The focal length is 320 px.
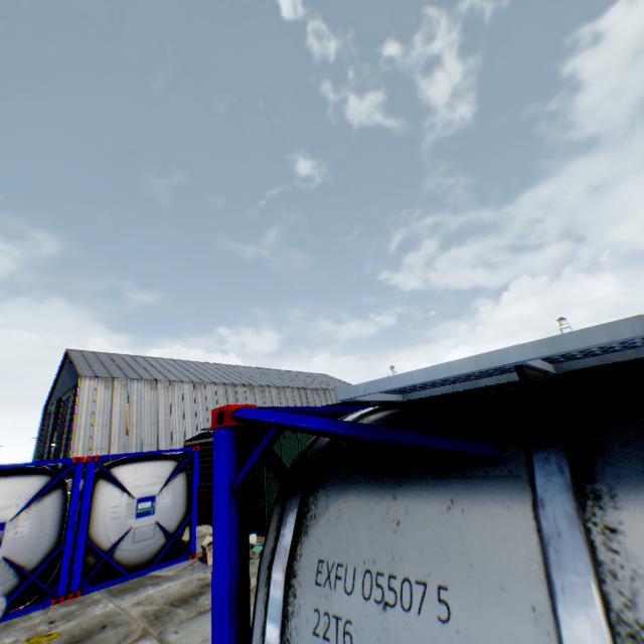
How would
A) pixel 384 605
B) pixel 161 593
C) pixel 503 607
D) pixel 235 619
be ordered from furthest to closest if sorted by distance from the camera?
1. pixel 161 593
2. pixel 235 619
3. pixel 384 605
4. pixel 503 607

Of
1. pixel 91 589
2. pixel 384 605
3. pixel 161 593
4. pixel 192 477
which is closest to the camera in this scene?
pixel 384 605

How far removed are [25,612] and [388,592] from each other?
995 centimetres

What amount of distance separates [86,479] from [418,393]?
9.76m

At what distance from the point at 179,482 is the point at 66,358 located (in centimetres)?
4322

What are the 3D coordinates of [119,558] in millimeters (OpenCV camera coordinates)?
(-5200, 6077, 8258)

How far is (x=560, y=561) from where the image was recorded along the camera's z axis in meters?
0.98

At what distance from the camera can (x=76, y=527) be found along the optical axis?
805 centimetres

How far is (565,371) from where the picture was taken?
5.04 ft

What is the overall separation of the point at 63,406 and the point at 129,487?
37192 mm

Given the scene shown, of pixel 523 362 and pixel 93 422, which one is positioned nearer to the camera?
pixel 523 362

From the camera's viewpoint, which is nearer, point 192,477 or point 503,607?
point 503,607

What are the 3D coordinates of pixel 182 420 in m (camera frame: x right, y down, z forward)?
(-15.91, 11.20, 36.75)

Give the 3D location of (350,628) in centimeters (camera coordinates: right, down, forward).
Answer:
(12, 125, 132)

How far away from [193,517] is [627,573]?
1120 cm

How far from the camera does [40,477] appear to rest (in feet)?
25.4

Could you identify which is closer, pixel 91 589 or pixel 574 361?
pixel 574 361

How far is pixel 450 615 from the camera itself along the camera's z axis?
1.10 metres

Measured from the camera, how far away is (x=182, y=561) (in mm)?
9055

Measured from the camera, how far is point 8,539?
695 cm

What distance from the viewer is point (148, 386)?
1422 inches

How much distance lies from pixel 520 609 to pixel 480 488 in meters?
0.36

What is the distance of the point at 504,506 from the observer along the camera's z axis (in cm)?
116
